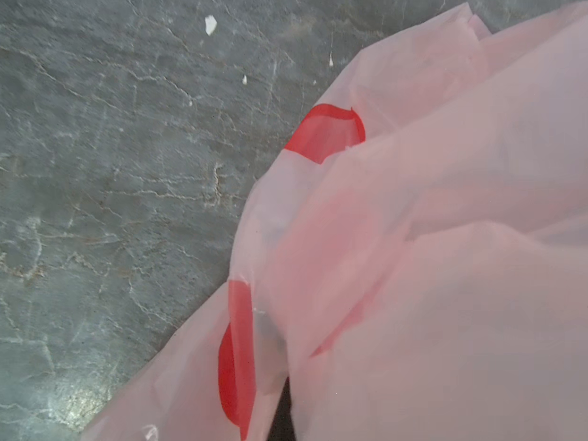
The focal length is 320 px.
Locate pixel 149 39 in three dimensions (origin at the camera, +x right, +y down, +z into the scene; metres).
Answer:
(-0.077, -0.090, 0.172)

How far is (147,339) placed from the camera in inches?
6.32

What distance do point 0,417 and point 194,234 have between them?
0.362 ft

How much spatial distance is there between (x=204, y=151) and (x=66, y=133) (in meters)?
0.066

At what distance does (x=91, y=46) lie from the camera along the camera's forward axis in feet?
0.546

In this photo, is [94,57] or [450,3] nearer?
[94,57]

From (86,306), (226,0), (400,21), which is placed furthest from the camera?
(400,21)

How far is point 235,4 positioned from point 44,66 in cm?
10.3

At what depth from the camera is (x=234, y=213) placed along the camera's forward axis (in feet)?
0.567

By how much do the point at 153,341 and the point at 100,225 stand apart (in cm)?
5.9

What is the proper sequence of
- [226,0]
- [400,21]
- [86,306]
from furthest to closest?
1. [400,21]
2. [226,0]
3. [86,306]

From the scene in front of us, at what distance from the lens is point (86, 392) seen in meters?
0.154

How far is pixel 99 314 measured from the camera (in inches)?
6.19

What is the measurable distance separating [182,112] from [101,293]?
0.095m

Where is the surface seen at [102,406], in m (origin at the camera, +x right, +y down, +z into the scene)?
(-0.090, 0.082, 0.154)

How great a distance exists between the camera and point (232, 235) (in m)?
0.172

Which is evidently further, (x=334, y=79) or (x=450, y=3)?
(x=450, y=3)

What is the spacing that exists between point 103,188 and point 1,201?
0.141 ft

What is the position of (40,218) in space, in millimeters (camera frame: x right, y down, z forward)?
(-120, -1, 156)

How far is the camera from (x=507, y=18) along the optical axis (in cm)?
21.9

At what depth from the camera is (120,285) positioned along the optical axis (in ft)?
0.525

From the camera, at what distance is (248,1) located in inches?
7.25
